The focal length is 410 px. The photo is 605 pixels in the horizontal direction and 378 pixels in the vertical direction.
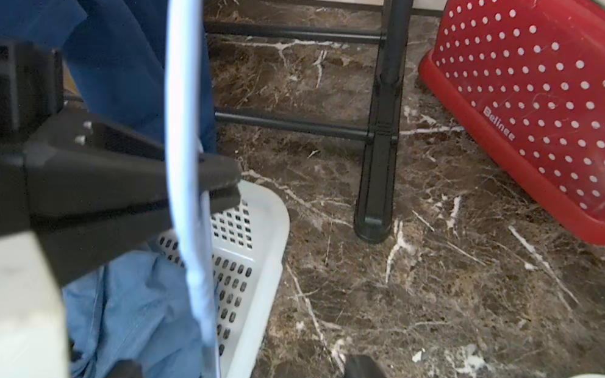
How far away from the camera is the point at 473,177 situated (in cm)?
51.2

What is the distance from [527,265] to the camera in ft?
1.525

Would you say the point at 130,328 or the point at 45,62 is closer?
the point at 45,62

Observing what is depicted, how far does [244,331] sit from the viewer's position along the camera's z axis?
1.109ft

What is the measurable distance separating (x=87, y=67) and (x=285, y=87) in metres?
0.280

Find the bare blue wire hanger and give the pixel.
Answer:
(187, 35)

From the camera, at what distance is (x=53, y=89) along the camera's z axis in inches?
5.75

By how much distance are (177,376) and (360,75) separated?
42.3 centimetres

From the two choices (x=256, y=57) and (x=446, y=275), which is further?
(x=256, y=57)

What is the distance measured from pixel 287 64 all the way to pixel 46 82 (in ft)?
1.616

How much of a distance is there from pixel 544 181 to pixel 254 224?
301mm

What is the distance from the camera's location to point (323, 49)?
617mm

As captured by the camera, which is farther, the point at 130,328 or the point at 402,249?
the point at 402,249

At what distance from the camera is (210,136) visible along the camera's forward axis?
0.538m

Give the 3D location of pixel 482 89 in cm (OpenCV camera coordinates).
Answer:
(19.4, -10.5, 47.7)

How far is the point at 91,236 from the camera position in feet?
0.429

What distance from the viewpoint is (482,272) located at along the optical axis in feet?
1.518

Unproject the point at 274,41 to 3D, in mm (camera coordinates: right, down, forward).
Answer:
(-47, -220, 633)
